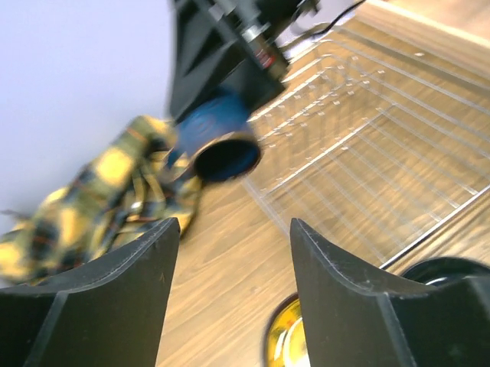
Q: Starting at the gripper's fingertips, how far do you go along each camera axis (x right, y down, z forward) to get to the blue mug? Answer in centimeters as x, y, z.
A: (-1.5, -5.4, 6.7)
